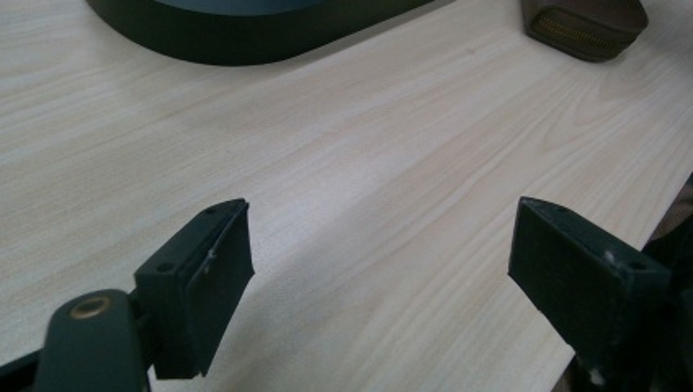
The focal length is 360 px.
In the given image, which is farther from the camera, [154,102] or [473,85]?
[473,85]

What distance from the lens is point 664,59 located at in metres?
0.290

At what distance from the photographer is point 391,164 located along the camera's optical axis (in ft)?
0.578

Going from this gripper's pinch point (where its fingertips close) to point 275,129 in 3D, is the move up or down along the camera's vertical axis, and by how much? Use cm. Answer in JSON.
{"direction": "up", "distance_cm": 3.9}

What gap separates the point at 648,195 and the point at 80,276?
0.931 feet

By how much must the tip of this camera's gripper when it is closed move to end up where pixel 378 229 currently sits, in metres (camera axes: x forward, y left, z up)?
(0.044, -0.004, -0.007)

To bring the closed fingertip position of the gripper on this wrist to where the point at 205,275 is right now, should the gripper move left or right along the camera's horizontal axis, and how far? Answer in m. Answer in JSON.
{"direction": "left", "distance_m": 0.038}

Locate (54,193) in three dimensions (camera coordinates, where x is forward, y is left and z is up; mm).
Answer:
(135, 112, 1)

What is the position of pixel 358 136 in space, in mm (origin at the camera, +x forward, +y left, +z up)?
(180, -6, 30)

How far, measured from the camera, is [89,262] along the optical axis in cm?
12.6

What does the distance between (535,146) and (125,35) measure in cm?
22.7

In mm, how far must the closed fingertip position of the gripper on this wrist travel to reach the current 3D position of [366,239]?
43

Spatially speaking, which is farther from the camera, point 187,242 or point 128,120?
point 128,120

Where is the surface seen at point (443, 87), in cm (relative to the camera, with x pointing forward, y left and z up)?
(21.2, -5.8, 6.5)

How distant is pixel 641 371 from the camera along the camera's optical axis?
0.064m

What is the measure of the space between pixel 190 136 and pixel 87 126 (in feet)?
0.136

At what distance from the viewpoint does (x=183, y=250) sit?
7.1cm

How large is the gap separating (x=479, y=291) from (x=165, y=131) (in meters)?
0.155

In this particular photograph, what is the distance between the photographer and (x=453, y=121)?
0.200 m

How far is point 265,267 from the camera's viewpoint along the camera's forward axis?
14.0 centimetres

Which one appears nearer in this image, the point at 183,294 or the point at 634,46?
the point at 183,294

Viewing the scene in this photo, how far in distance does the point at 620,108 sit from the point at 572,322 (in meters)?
0.237

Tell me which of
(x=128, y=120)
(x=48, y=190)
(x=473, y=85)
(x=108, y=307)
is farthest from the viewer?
(x=473, y=85)

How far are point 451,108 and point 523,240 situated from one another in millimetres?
131

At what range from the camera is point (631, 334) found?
0.207 feet

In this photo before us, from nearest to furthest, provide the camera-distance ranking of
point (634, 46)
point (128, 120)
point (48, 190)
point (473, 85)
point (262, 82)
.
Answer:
1. point (48, 190)
2. point (128, 120)
3. point (262, 82)
4. point (473, 85)
5. point (634, 46)

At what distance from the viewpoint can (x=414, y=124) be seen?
0.192 meters
